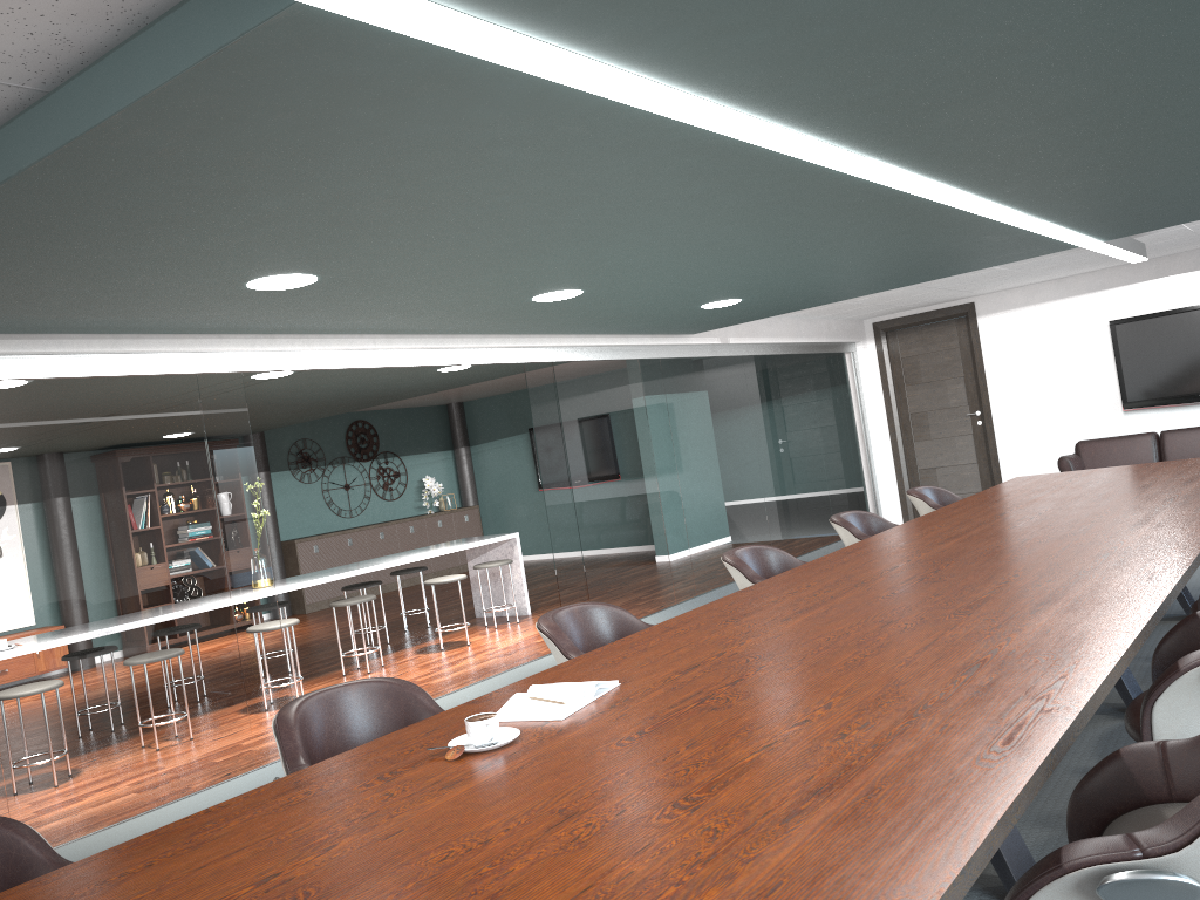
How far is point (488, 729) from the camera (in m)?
2.058
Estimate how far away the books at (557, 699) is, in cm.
235.1
